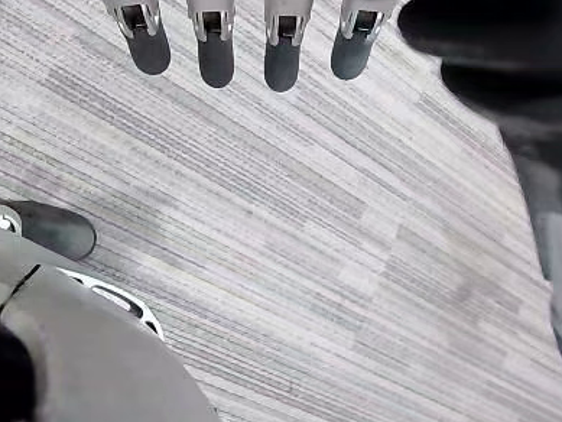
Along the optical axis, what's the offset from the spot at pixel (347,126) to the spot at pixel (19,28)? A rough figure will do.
About -191 millimetres.
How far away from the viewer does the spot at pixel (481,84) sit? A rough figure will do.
About 77 millimetres.
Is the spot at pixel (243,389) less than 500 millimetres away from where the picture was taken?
No.
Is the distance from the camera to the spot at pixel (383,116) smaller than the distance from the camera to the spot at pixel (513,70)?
No.
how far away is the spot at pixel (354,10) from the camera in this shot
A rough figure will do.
About 129 millimetres.
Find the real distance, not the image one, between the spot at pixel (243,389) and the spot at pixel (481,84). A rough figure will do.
About 633 millimetres.
